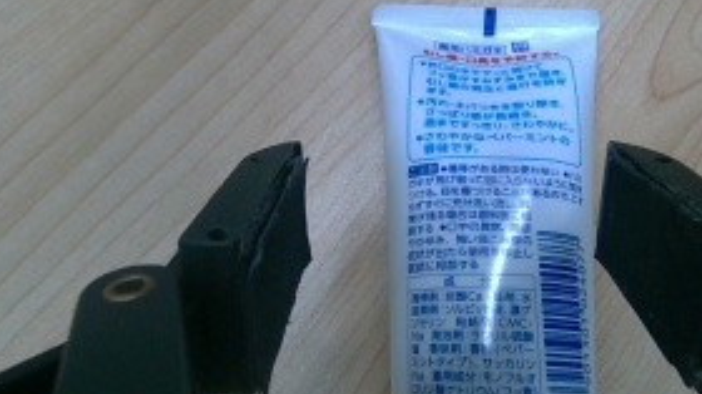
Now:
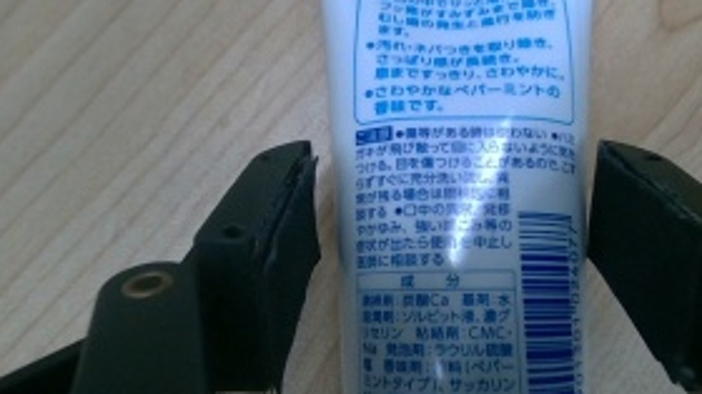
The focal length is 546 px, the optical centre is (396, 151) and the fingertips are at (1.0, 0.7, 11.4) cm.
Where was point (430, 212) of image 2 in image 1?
[467, 229]
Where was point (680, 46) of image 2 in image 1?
[669, 111]
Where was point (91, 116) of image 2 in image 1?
[187, 154]
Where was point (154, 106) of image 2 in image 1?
[238, 148]
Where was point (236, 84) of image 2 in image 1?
[306, 132]
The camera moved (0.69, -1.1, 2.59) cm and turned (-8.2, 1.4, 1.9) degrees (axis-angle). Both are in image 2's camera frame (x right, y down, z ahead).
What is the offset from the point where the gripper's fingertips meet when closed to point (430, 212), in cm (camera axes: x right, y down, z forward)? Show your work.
Match in image 1: (467, 229)
Lens distortion: small
Corrected for the turn = (467, 229) rotated by (8.2, -1.4, -1.9) degrees = (454, 148)
Shift in y = 148 - 212 = -64 px
Pixels from centre = 148 - 151 = -3 px
Depth = (focal length * move down - pixels from centre * move ahead) / shift = (546 * (-1.1) - (-3) * 2.59) / (-64) = (-600.6 - (-7.77)) / (-64) = -592.83 / (-64) = 9.3 cm
Right of the camera = (x - centre x) * depth / focal length = (430 - 396) * 9.3 / 546 = 0.6 cm
Down from the camera = (y - centre y) * depth / focal length = (212 - 151) * 9.3 / 546 = 1.0 cm
Offset = (right, down, depth) - fingertips = (0.6, 1.0, 9.3) - (1.0, 0.7, 11.4) = (-0.4, 0.3, -2.1) cm
Would closing now pinch that exact spot? yes
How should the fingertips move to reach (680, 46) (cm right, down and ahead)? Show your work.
Match in image 1: (669, 111)
Lens distortion: small
Corrected for the turn = (669, 111) rotated by (8.2, -1.4, -1.9) degrees = (656, 23)
Shift in x = 656 - 680 = -24 px
Pixels from centre = 656 - 396 = 260 px
Depth = (focal length * move right - pixels from centre * move ahead) / shift = (546 * 0.69 - 260 * 2.59) / (-24) = (376.74 - 673.4) / (-24) = -296.66 / (-24) = 12.4 cm
Right of the camera = (x - centre x) * depth / focal length = (680 - 396) * 12.4 / 546 = 6.4 cm
Down from the camera = (y - centre y) * depth / focal length = (46 - 151) * 12.4 / 546 = -2.4 cm
Offset = (right, down, depth) - fingertips = (6.4, -2.4, 12.4) - (1.0, 0.7, 11.4) = (5.4, -3.1, 1.0) cm
Would closing now pinch that exact spot? no
